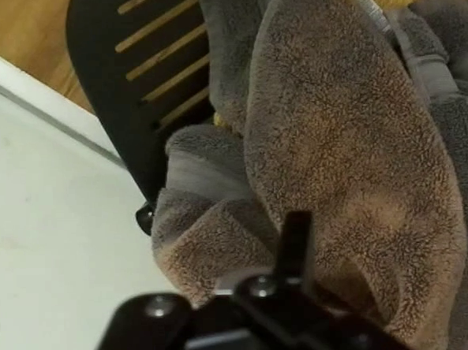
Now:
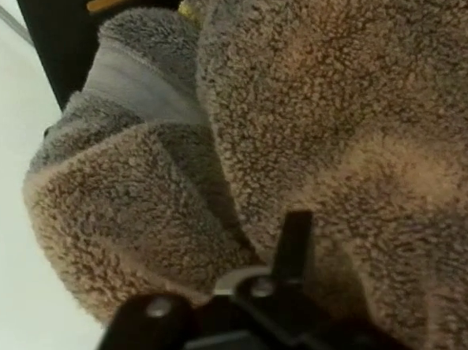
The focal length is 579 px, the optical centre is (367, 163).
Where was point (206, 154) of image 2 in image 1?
[258, 216]
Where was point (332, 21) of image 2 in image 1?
[323, 134]
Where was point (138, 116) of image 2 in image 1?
[207, 198]
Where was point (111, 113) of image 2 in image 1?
[191, 200]
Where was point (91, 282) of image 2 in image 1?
hidden
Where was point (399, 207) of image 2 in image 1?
[376, 234]
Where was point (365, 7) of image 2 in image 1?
[339, 122]
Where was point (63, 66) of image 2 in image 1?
[142, 168]
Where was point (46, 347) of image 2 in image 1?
out of view
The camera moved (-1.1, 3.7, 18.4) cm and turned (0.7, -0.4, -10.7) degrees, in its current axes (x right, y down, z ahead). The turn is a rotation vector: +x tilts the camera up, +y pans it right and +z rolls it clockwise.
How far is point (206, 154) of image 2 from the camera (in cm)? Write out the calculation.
Match in image 1: (258, 216)
Lens distortion: small
With the camera's turn undone = (258, 216) rotated by (-0.7, 0.4, 10.7) degrees = (253, 202)
Shift in y = 202 - 154 = 48 px
Pixels from centre = 202 - 163 = 39 px
Depth = (focal length · move down - pixels from centre · move ahead) / shift = (579 · 3.7 - 39 · 18.4) / 48 = (2142.3 - 717.6) / 48 = 1424.7 / 48 = 29.7 cm
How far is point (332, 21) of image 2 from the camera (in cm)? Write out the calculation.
Match in image 1: (323, 134)
Lens distortion: small
With the camera's turn undone = (323, 134) rotated by (-0.7, 0.4, 10.7) degrees = (333, 134)
Shift in y = 134 - 21 = 113 px
Pixels from centre = 134 - 163 = -29 px
Depth = (focal length · move down - pixels from centre · move ahead) / shift = (579 · 3.7 - (-29) · 18.4) / 113 = (2142.3 - (-533.6)) / 113 = 2675.9 / 113 = 23.7 cm
